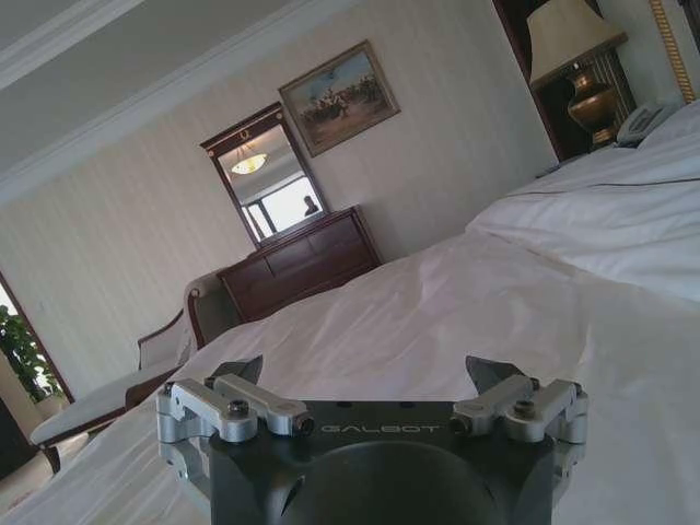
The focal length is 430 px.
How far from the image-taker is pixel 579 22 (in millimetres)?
1889

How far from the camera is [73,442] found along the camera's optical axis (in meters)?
3.73

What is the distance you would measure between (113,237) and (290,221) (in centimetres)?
159.8

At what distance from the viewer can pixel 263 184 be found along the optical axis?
3.54m

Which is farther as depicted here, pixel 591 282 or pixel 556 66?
pixel 556 66

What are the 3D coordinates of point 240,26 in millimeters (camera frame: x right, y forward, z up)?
(-788, 3210, 1811)

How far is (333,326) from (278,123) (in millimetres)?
2773

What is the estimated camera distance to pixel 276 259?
10.333 ft

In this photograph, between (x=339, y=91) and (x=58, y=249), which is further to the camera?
(x=58, y=249)

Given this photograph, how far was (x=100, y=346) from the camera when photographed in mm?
3932

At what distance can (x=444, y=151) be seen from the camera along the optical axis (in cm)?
336.2

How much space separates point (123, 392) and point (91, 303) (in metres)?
1.13

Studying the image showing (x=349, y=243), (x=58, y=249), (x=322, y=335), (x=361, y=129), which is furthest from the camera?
(x=58, y=249)

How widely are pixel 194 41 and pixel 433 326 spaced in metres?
3.21

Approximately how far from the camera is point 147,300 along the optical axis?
12.513 ft

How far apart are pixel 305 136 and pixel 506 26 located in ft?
5.51

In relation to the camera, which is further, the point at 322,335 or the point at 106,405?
the point at 106,405

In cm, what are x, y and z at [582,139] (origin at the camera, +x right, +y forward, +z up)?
(173.7, 310.5, 92.9)

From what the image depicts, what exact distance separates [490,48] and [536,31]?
4.310 feet

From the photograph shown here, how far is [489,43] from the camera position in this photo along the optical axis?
319.6 cm

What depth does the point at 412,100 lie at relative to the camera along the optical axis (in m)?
3.32

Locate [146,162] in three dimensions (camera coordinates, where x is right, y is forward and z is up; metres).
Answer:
(-1.680, 3.610, 0.882)

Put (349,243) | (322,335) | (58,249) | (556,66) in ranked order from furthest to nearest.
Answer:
(58,249) > (349,243) > (556,66) > (322,335)
